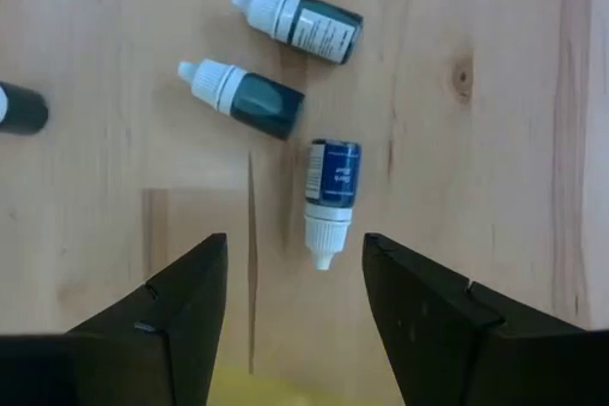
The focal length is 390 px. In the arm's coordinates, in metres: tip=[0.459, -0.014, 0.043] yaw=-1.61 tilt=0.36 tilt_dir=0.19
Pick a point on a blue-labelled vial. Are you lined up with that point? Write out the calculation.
Blue-labelled vial: pixel (330, 197)
Where the gripper would land: (302, 237)
Gap right in the picture ≈ 0.009 m
Gap up in the picture ≈ 0.015 m
Picture right, in the arm's axes = (cos(yaw), sin(yaw)) = (cos(-1.61), sin(-1.61)) = (-0.039, -0.999)
Picture up, in the arm's axes = (-sin(yaw), cos(yaw)) = (0.999, -0.039)
Move = gap right * picture right + gap up * picture up = 0.009 * (-0.039, -0.999) + 0.015 * (0.999, -0.039) = (0.015, -0.010) m
New position = tip + move = (0.459, -0.014) + (0.015, -0.010) = (0.474, -0.024) m
Length of the move = sqrt(0.015^2 + (-0.010)^2) = 0.018 m
Lined up (within 0.02 m)? 0.018 < 0.02, so yes
